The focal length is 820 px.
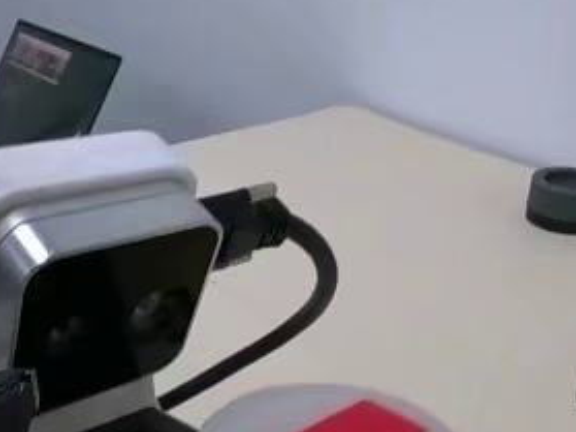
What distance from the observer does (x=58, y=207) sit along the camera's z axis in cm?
14.3

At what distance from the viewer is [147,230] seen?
147mm

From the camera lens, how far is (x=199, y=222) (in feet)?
0.506

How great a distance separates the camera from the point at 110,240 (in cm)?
14.1

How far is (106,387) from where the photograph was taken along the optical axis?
170 millimetres

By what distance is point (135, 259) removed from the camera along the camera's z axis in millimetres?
148

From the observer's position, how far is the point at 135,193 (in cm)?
15.3

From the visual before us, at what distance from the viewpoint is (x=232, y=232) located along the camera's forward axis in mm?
182
